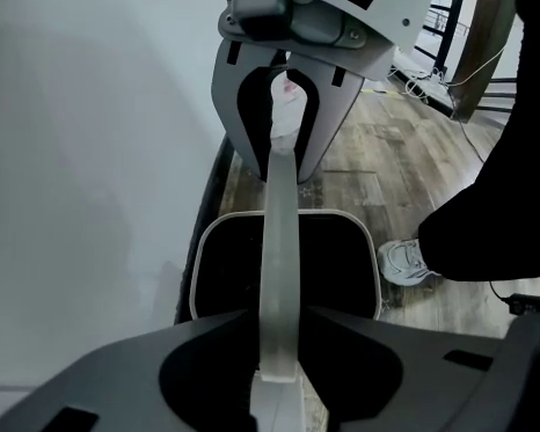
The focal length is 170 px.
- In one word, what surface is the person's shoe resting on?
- Floor
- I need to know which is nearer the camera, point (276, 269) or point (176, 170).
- point (276, 269)
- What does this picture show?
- Gripper jaws at the top and bottom of the view are at either end of a long, pale bar-shaped object above a dark, light-rimmed bin, with a person's leg and shoe at the right.
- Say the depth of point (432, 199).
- 0.499 metres
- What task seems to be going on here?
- A long, pale object seems to be being passed from one gripper to another.
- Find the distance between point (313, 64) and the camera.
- 0.090 metres
